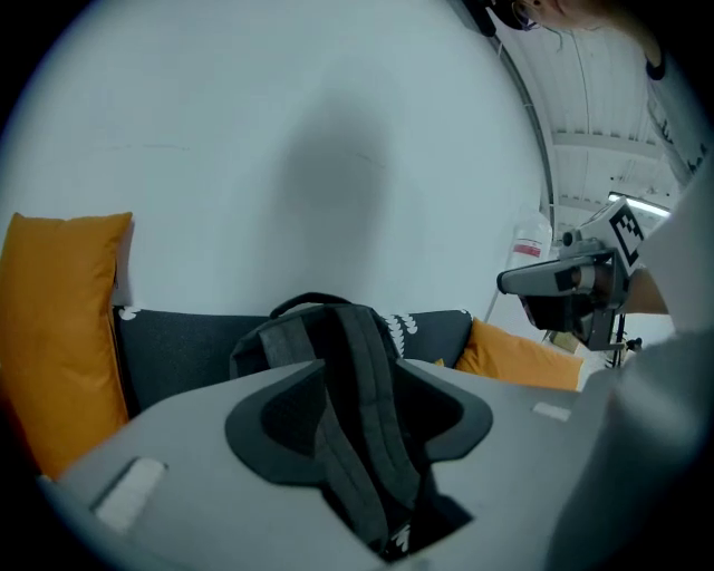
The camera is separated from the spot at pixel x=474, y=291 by 76.6 cm.
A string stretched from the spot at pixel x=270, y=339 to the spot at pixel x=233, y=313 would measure 13.3 cm.
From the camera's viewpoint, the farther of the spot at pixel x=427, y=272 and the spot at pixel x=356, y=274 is the spot at pixel x=427, y=272.
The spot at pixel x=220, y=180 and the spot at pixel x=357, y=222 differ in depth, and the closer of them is the spot at pixel x=220, y=180.
